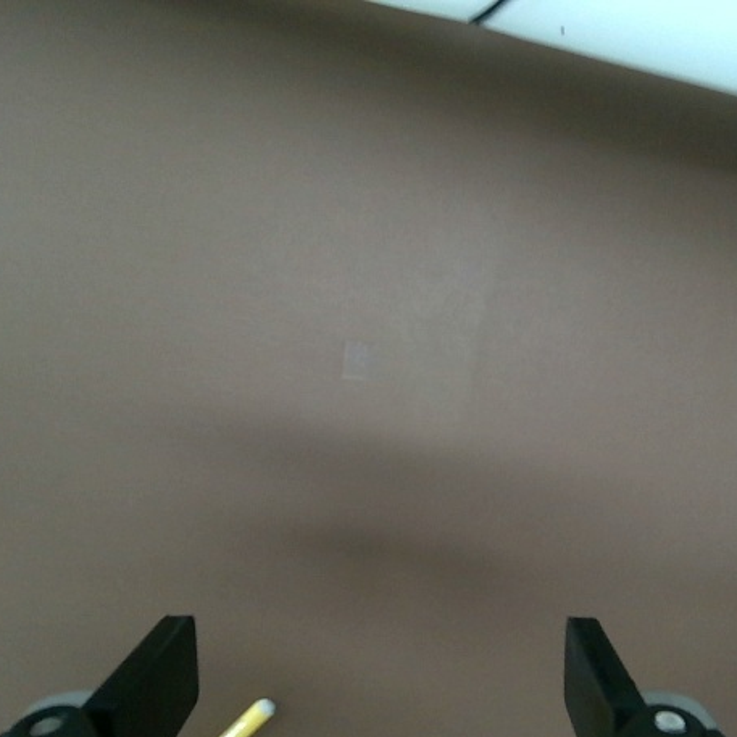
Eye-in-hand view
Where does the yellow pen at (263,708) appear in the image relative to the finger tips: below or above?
The yellow pen at (263,708) appears below the finger tips in the image.

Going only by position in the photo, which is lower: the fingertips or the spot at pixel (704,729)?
The spot at pixel (704,729) is lower in the photo.

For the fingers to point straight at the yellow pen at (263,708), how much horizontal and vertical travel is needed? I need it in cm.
The move is 12.0 cm left and 22.8 cm down.

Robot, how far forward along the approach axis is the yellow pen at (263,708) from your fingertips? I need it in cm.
Around 33.1 cm forward.

